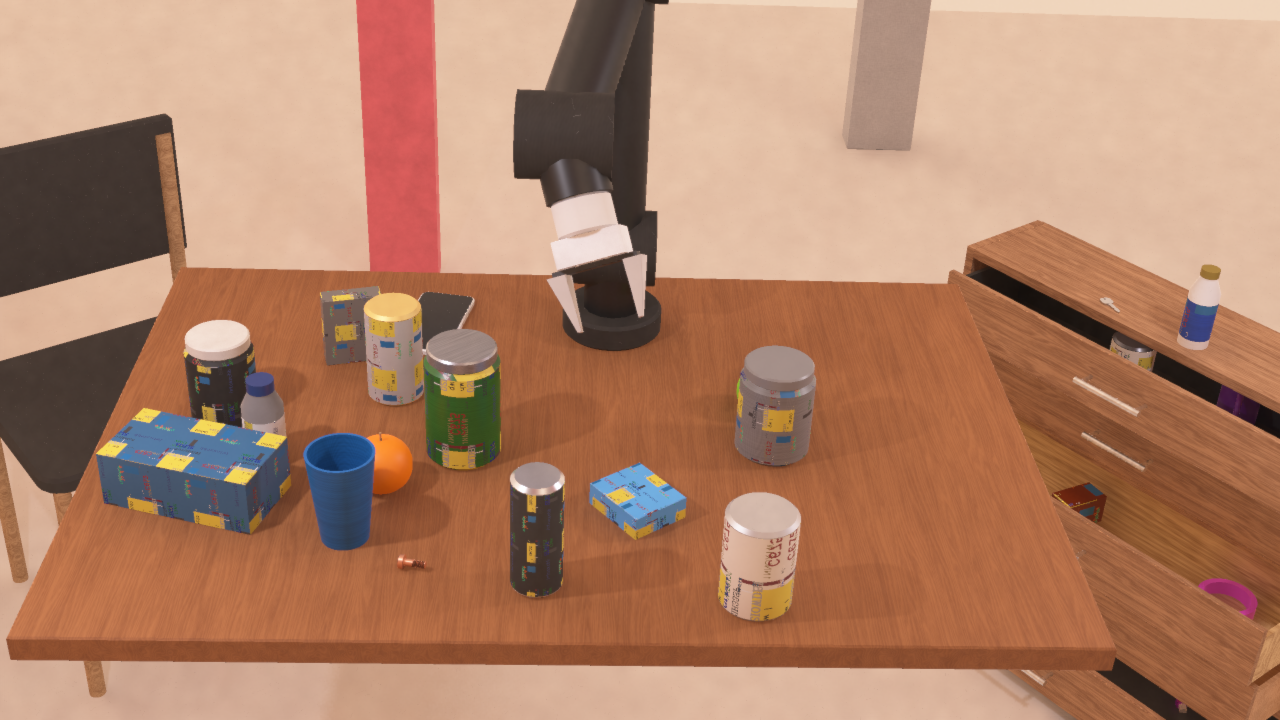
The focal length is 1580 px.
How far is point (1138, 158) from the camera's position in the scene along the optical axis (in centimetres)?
496.3

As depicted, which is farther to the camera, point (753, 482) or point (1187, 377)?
point (1187, 377)

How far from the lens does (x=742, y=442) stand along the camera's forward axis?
1794 mm

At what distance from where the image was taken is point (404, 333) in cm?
181.8

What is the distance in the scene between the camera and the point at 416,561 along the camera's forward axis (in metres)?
1.60

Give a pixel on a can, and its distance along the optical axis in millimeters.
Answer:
(536,529), 1529 millimeters

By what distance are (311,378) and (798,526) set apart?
2.270 ft

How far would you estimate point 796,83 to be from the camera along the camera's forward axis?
540.5 cm

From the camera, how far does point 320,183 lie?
14.941 feet

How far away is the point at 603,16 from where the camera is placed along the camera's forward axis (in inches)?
68.66

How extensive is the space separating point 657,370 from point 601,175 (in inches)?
13.94

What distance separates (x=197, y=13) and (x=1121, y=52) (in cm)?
339.9

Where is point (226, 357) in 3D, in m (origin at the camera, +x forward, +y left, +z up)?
(1.756, 0.461, 0.003)

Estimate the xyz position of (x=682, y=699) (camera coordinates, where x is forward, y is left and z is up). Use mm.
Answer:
(2780, -75, -599)

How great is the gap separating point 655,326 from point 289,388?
46.4 centimetres

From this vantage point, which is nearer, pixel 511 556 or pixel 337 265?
pixel 511 556

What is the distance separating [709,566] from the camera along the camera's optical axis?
1.63 m

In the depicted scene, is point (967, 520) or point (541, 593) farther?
point (967, 520)
